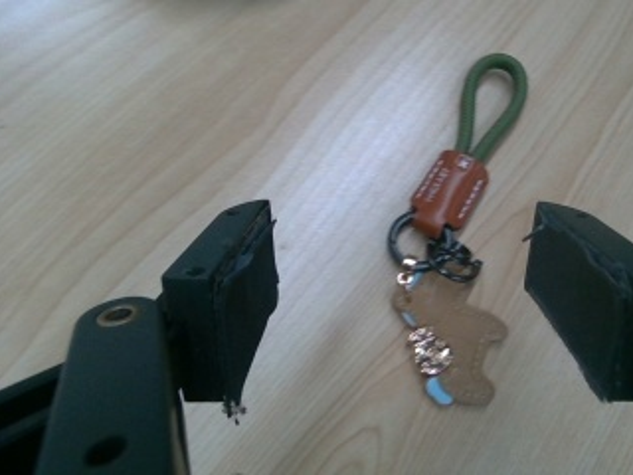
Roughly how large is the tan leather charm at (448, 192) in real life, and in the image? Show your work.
Physical size ~ 4.0 cm
Edges: (425, 232), (470, 157)
Apparent size = sqrt((470 - 425)**2 + (232 - 157)**2) = 87 px
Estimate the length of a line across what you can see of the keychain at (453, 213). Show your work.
Physical size ~ 14.6 cm
Edges: (437, 400), (464, 88)
Apparent size = sqrt((464 - 437)**2 + (400 - 88)**2) = 313 px
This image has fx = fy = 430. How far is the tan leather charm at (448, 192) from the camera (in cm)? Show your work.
Depth = focal length * physical size / apparent size = 430 * 4.0 / 87 = 19.8 cm
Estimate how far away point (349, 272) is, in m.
0.18
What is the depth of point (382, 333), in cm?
17.8
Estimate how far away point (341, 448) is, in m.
0.16
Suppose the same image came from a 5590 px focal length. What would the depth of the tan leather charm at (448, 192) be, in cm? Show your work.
Depth = focal length * physical size / apparent size = 5590 * 4.0 / 87 = 257.0 cm
